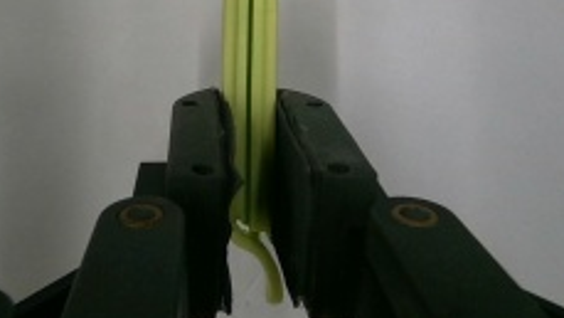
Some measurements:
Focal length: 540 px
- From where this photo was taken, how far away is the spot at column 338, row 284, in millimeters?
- 81 mm.
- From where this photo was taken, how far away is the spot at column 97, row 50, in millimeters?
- 132 mm.
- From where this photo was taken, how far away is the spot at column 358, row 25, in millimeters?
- 131 mm.
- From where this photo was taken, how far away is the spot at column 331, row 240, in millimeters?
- 79 mm.
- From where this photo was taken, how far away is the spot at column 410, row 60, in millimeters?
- 131 mm.
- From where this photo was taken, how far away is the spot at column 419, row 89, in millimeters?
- 131 mm.
